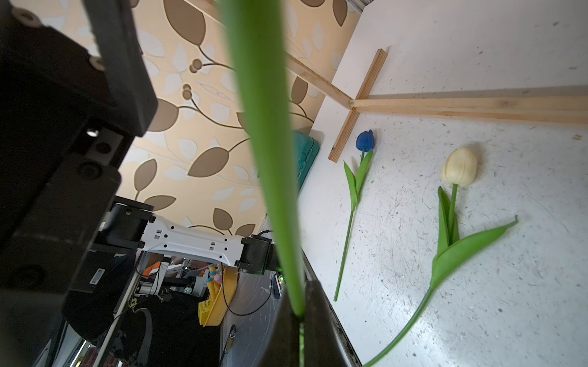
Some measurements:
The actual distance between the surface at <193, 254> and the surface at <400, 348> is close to 425 mm.
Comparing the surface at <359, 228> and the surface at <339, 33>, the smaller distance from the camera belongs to the surface at <359, 228>.
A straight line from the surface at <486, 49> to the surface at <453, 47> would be 58 mm long.
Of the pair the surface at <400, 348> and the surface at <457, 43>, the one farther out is the surface at <457, 43>.
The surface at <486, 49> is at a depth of 286 mm.
